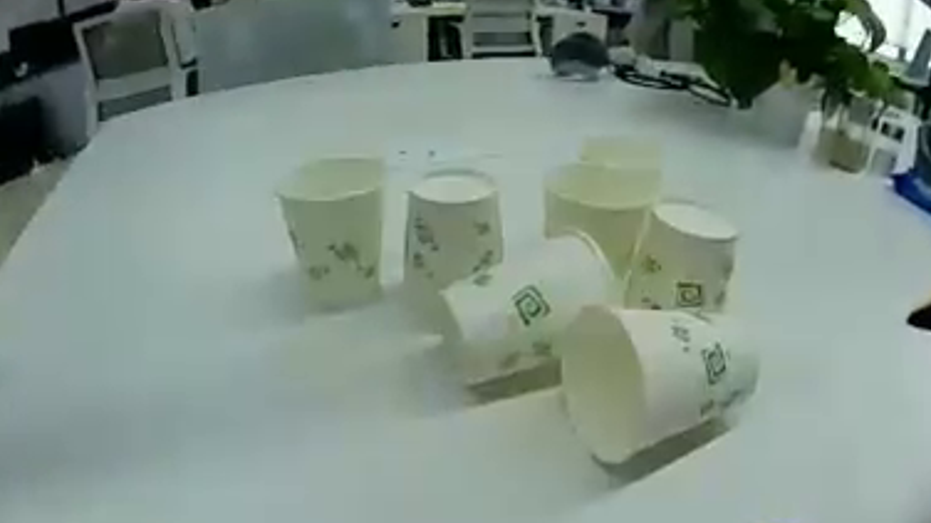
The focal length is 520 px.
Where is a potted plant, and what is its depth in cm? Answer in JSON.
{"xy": [776, 50], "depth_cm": 67.0}
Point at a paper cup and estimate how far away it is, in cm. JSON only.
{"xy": [647, 375], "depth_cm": 21.5}
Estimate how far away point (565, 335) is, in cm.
26.5
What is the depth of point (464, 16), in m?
2.785
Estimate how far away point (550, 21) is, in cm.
306.7
